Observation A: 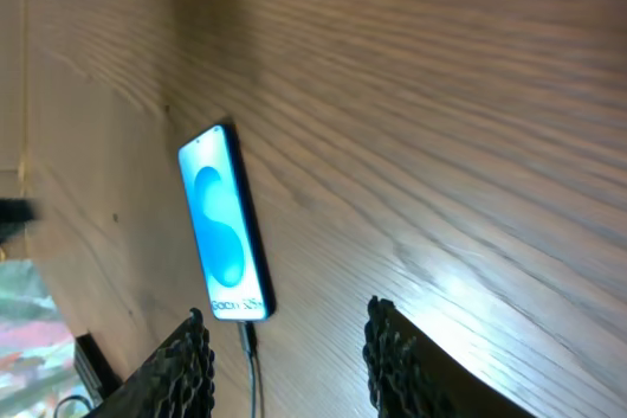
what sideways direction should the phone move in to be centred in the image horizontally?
right
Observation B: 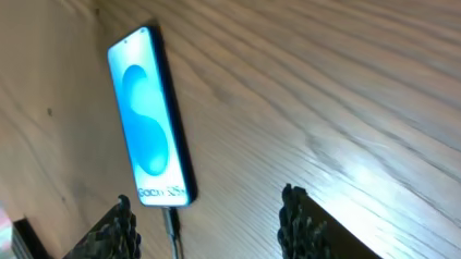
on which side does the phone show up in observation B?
left
